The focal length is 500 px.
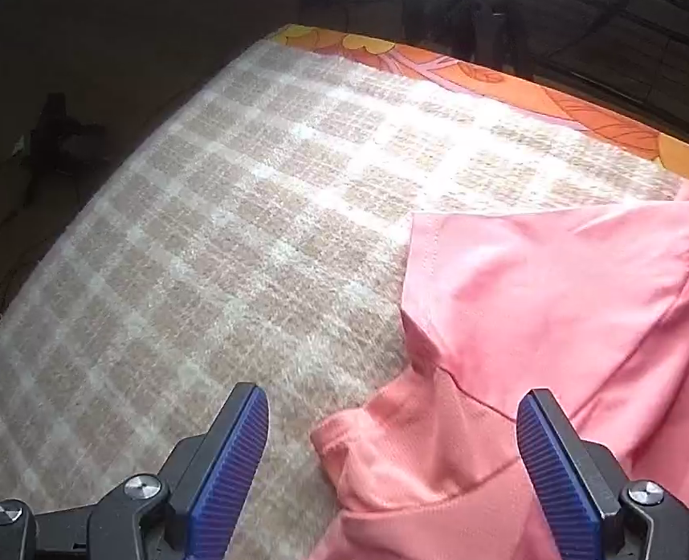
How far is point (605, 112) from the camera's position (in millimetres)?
279

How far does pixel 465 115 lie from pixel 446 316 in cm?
14.1

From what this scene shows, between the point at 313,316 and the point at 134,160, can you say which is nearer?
the point at 313,316

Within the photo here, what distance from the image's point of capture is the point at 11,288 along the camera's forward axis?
758 mm

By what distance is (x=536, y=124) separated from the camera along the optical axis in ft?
0.93

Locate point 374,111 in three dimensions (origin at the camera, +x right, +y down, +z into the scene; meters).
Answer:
(0.019, -0.113, 0.321)

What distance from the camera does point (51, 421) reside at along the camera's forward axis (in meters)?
0.27

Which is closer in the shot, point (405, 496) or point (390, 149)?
point (405, 496)

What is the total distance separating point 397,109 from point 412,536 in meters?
0.26

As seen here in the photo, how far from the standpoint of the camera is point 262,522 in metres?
0.22

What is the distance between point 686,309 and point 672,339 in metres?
0.02

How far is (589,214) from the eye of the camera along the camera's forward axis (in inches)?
9.57

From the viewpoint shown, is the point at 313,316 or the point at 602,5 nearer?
the point at 313,316

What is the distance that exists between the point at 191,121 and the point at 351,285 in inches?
8.08

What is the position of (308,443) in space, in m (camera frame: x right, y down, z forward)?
(-0.018, 0.078, 0.230)

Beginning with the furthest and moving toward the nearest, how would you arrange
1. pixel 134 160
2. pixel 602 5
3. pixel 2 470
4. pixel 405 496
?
pixel 602 5
pixel 134 160
pixel 2 470
pixel 405 496

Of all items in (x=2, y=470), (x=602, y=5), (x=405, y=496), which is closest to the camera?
(x=405, y=496)

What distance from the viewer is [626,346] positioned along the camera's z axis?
0.20m

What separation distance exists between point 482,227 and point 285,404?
0.456ft

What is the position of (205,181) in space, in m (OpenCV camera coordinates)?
(-0.095, -0.066, 0.327)

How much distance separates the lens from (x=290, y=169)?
314mm

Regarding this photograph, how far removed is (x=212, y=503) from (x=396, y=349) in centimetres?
17.1

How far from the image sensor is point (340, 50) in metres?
0.37
